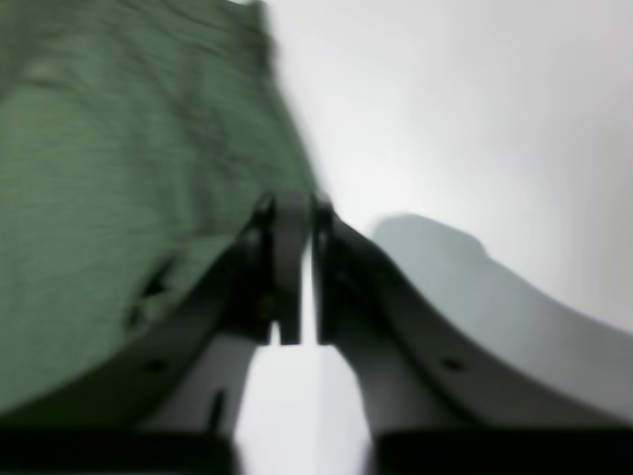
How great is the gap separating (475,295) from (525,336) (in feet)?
0.064

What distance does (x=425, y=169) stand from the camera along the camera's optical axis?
13.9 centimetres

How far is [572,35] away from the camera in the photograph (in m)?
0.116

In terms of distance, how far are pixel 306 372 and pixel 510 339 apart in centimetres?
8.4

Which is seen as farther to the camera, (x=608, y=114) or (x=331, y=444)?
(x=331, y=444)

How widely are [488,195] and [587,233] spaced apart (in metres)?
0.031

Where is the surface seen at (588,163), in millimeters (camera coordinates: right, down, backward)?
(86, -23, -112)

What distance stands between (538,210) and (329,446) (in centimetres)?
12.4

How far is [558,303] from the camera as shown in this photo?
11.3cm

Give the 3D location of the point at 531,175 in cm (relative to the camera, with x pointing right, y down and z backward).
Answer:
(7.2, -2.1, -12.0)

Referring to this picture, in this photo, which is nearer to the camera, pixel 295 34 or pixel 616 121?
pixel 616 121

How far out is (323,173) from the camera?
0.162 metres

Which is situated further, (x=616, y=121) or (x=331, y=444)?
(x=331, y=444)

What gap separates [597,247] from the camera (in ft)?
0.357

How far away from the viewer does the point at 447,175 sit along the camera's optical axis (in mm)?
134

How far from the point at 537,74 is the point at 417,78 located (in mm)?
41

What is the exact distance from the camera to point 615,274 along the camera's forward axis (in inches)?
4.17

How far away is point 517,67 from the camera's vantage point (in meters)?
0.124

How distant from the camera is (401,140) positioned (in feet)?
0.474

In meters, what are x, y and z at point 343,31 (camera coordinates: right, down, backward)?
(0.012, -0.092, -0.161)

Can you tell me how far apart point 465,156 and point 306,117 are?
7.4cm
